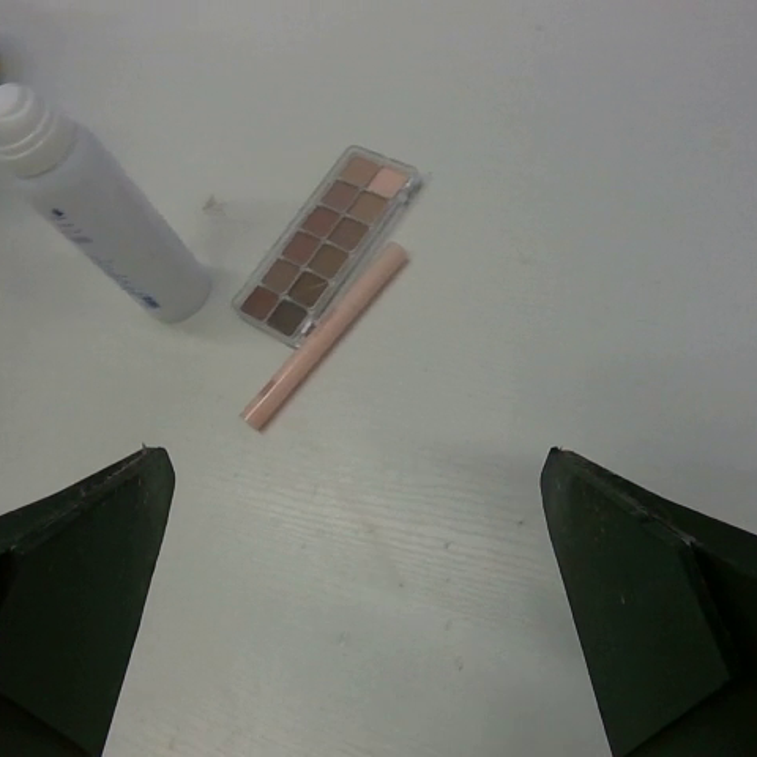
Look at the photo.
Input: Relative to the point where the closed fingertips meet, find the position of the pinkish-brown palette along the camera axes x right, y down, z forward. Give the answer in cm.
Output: -0.8, -10.9, 22.0
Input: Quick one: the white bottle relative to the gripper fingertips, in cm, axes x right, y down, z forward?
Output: -12.2, -10.7, 11.6
